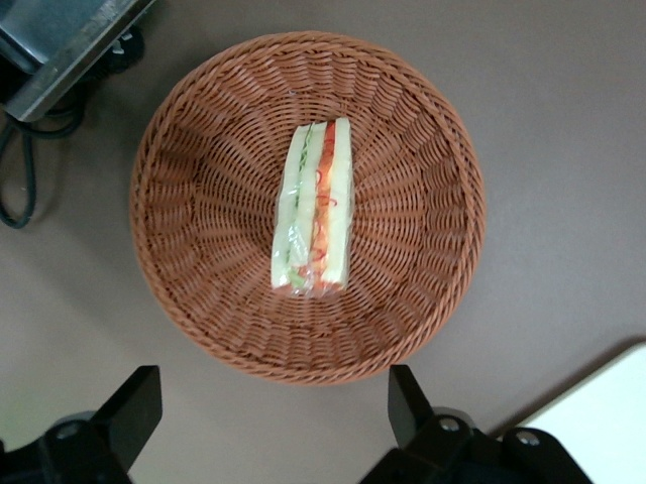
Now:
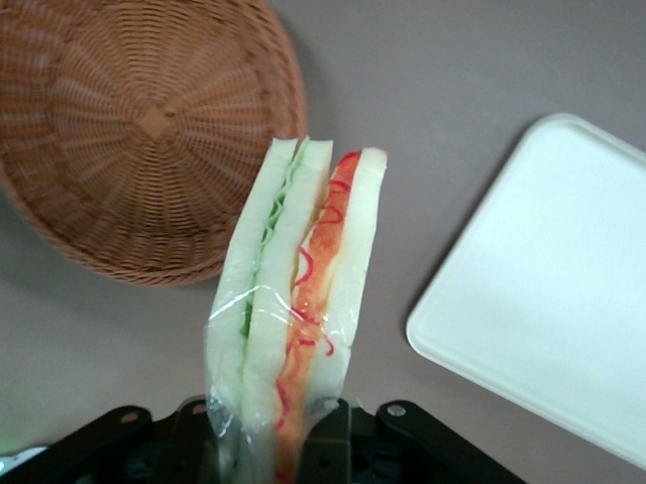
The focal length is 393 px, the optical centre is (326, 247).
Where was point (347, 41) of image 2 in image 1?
[514, 212]
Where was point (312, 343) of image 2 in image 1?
moved
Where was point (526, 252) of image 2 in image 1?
[591, 445]
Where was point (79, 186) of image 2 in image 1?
[196, 240]
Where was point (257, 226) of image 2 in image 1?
moved
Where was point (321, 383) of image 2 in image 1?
moved
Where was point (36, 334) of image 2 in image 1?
[71, 356]
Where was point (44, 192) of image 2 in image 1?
[166, 241]
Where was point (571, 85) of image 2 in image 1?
out of view
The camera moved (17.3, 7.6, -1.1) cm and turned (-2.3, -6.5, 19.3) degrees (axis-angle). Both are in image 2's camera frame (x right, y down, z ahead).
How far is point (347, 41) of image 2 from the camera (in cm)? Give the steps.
In image 1: (514, 212)
Lens distortion: small
Corrected for the turn = (514, 212) rotated by (2.3, 6.5, -19.3) degrees = (546, 121)
Disparity in x = 546 - 347 = 199 px
Pixels from centre = 546 - 326 = 220 px
Depth = (focal length * move right - pixels from centre * move ahead) / disparity = (393 * 17.3 - 220 * (-1.1)) / 199 = (6798.9 - (-242)) / 199 = 7040.9 / 199 = 35.4 cm
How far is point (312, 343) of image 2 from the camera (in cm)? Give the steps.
In image 1: it moved, so can't triangulate
Estimated depth ~ 11.2 cm
